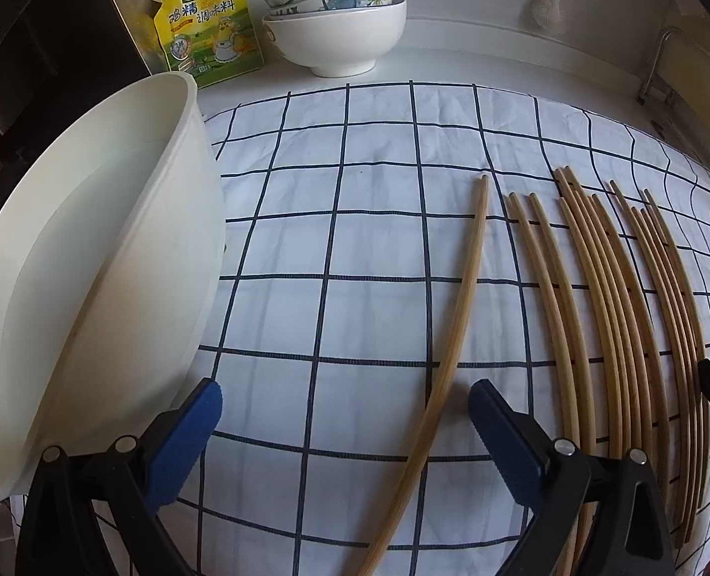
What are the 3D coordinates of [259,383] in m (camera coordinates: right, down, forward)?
(-0.042, 0.042, 0.124)

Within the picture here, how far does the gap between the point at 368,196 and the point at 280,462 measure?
14.0 centimetres

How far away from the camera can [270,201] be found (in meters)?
0.172

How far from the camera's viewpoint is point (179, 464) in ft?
0.223

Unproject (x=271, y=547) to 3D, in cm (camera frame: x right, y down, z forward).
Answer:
(-3.4, 10.9, 8.9)

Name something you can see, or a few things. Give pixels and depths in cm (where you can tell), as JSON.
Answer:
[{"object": "yellow seasoning pouch", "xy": [206, 26]}, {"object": "white plastic container", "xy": [96, 281], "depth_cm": 6.0}, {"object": "checked cloth", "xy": [346, 260], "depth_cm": 14.8}]

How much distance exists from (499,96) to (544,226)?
11.1 cm

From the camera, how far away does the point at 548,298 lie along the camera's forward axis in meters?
0.126

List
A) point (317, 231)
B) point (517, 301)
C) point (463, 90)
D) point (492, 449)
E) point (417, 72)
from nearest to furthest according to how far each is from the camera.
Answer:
point (492, 449) → point (517, 301) → point (317, 231) → point (463, 90) → point (417, 72)

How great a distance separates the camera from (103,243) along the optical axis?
0.477ft

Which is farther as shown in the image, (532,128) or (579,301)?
(532,128)

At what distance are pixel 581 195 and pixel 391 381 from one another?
0.169 metres

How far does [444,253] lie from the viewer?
144mm

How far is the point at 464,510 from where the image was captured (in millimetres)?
92

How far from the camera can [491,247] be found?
5.65 inches

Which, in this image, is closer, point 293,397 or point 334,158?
point 293,397

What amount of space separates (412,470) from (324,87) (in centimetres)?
25.2

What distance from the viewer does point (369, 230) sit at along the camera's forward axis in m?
0.154
